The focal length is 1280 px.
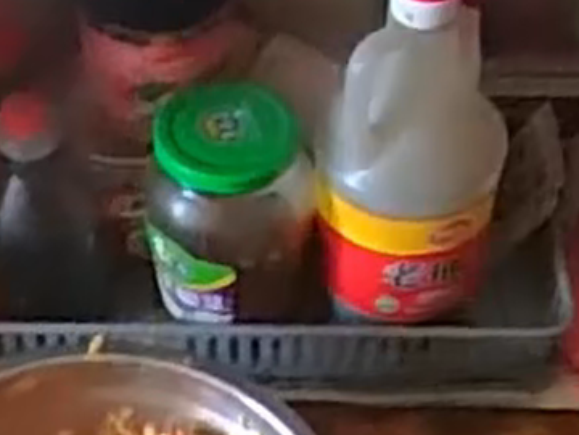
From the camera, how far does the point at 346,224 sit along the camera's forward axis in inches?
23.40

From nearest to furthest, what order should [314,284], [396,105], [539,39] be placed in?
[396,105]
[314,284]
[539,39]

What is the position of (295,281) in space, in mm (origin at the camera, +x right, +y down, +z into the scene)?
(3, 30, 615)

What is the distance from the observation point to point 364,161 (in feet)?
1.867

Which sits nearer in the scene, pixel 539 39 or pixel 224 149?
pixel 224 149

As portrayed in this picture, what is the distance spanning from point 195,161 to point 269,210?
0.044 metres

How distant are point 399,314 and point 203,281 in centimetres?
9.7

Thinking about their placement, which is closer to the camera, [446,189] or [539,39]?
[446,189]

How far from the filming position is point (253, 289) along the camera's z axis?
60.9cm

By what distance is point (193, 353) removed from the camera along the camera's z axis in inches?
24.72

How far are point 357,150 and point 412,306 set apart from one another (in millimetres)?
92

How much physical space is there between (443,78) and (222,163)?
10.3 centimetres

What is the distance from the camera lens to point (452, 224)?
578 millimetres

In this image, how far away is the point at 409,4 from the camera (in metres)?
0.524

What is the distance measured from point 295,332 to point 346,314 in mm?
27

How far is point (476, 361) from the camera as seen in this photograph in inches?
25.11

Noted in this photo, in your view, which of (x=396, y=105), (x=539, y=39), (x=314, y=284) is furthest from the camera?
(x=539, y=39)

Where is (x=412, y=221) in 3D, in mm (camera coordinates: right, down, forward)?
(56, 2, 580)

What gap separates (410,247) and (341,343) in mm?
77

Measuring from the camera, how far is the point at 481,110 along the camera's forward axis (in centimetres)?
58.2

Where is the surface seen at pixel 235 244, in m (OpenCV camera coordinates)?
(-0.025, 0.012, 0.590)

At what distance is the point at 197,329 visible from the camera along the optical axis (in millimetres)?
625
